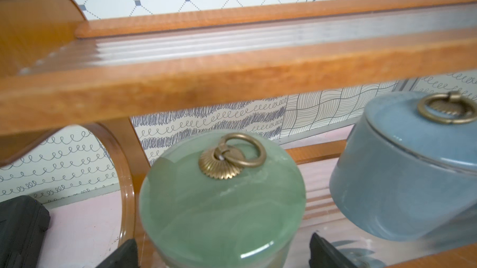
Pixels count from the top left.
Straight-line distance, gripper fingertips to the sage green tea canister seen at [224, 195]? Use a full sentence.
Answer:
The gap from the gripper tips to the sage green tea canister seen at [224, 195] is around 1.5 in.
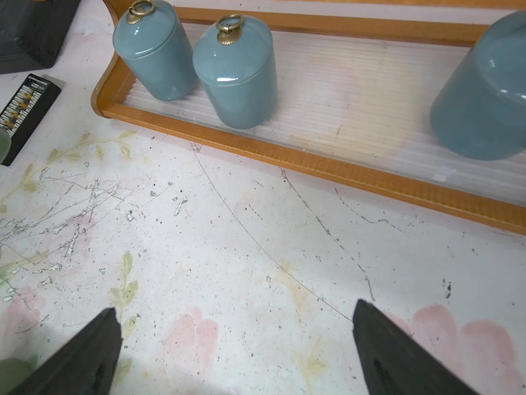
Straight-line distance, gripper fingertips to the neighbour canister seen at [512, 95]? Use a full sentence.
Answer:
The gap from the gripper tips to the neighbour canister seen at [512, 95] is around 8.2 in.
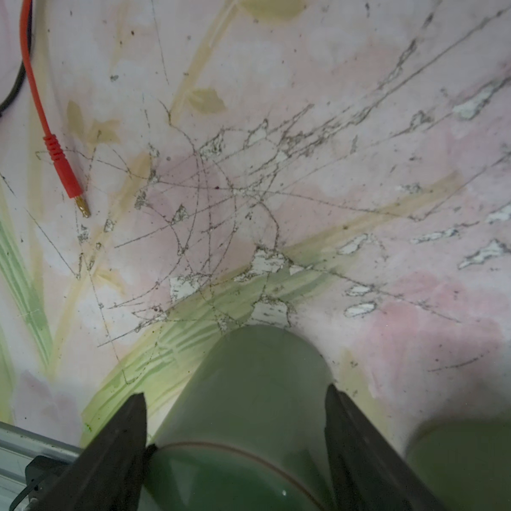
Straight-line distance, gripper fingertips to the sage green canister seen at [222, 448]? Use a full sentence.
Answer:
The gap from the gripper tips to the sage green canister seen at [222, 448] is around 0.6 in.
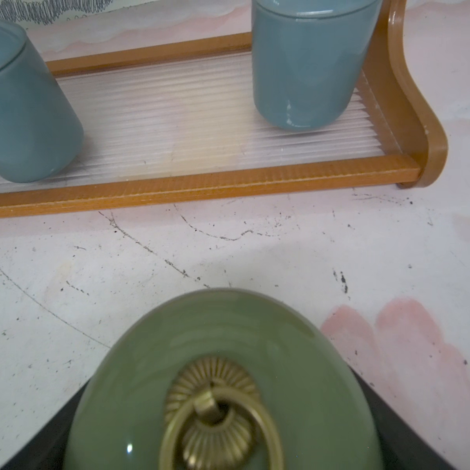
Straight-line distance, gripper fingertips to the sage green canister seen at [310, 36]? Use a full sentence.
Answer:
The gap from the gripper tips to the sage green canister seen at [310, 36] is around 6.5 in.
